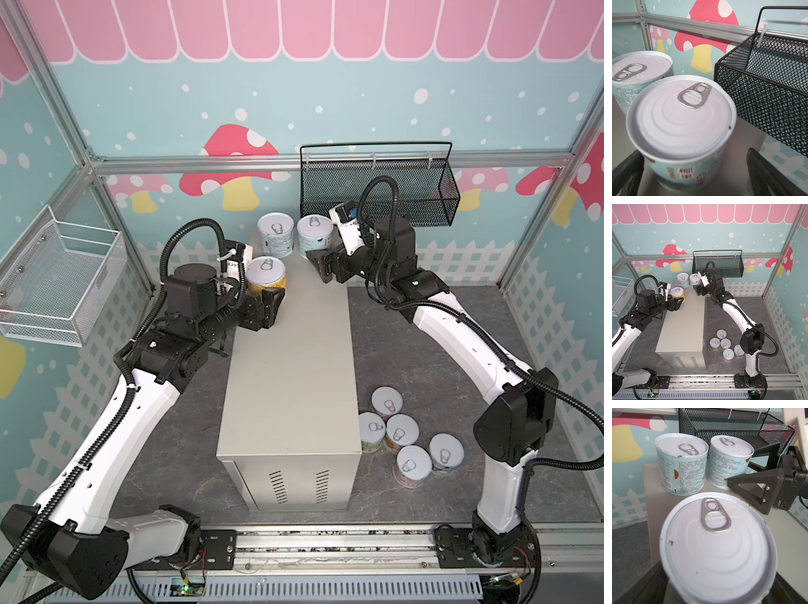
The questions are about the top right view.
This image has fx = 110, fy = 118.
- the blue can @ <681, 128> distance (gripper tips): 4cm.
